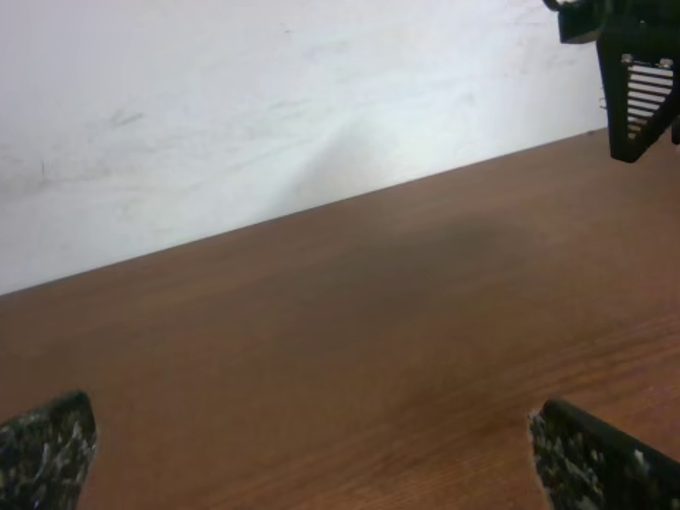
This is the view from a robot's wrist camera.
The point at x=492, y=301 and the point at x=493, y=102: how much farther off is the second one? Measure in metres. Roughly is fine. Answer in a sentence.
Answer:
The additional distance from the camera to the point at x=493, y=102, beyond the point at x=492, y=301, is 0.26 metres.
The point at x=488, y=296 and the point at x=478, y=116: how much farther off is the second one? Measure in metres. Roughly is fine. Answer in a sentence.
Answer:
The additional distance from the camera to the point at x=478, y=116, beyond the point at x=488, y=296, is 0.25 metres.
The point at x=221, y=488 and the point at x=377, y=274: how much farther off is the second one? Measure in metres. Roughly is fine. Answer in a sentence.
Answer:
The additional distance from the camera to the point at x=377, y=274, beyond the point at x=221, y=488, is 0.19 metres.
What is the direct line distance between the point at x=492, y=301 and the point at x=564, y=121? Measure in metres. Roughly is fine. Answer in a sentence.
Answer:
A string stretched from the point at x=492, y=301 to the point at x=564, y=121 would measure 0.45 metres.
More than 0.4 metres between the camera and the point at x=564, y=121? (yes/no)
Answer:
yes
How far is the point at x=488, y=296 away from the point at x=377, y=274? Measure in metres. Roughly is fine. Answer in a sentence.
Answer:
The distance from the point at x=488, y=296 to the point at x=377, y=274 is 0.11 metres.
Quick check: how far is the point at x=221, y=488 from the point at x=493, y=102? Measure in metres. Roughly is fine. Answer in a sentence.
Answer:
The point at x=493, y=102 lies at a distance from the point at x=221, y=488 of about 0.60 metres.
